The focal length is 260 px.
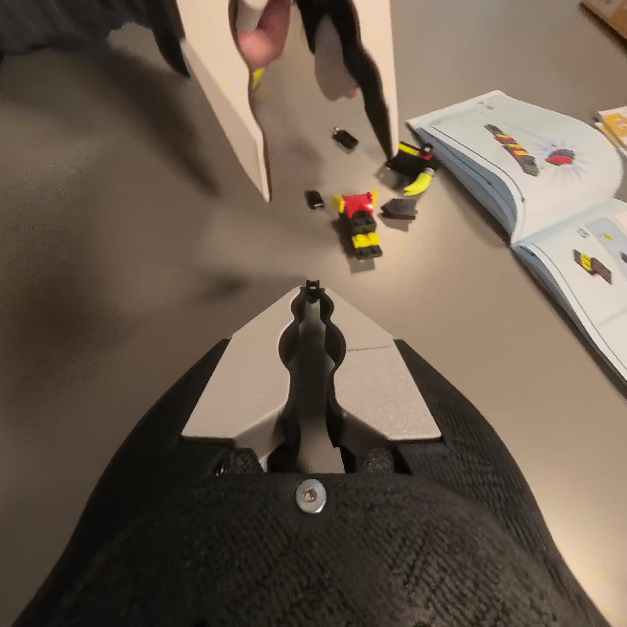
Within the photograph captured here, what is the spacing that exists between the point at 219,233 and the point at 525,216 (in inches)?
7.93

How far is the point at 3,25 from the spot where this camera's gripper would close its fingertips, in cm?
30.8

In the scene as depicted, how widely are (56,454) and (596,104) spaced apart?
47.2cm

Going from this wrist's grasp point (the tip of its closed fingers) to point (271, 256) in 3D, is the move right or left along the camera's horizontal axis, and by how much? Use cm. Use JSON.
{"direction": "left", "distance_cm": 2.7}

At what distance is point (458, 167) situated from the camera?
19.2cm

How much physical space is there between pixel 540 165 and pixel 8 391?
342 mm

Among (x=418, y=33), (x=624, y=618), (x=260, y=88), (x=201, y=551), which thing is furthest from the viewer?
(x=418, y=33)

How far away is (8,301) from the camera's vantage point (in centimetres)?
15.1

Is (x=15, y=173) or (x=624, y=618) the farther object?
(x=15, y=173)

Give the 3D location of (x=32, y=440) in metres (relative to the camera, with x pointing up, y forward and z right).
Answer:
(-0.062, 0.129, -0.138)

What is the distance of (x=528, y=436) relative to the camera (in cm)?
14.2

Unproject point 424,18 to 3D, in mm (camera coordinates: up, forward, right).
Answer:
(300, 267, 112)

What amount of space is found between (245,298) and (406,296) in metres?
0.100

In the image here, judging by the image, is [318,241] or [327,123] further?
[327,123]

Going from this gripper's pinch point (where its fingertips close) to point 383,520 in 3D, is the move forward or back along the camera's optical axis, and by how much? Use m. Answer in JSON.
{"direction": "back", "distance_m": 0.107}

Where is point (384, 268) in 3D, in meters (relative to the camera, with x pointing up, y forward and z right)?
(0.030, 0.172, 0.047)

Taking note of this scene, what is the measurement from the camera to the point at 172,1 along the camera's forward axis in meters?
0.098

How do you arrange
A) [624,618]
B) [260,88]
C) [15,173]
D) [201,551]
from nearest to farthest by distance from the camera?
[201,551] → [624,618] → [15,173] → [260,88]

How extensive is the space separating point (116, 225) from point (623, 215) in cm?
35.2

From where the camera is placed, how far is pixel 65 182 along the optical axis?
0.589 ft

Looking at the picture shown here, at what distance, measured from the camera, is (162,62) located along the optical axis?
0.735 feet

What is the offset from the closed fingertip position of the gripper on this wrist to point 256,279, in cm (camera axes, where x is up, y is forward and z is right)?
(0.8, 1.1, -3.5)

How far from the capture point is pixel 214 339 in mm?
151

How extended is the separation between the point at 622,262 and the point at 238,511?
26.6 centimetres

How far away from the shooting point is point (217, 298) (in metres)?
0.159

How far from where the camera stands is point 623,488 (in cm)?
13.7

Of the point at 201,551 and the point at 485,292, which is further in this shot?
the point at 485,292
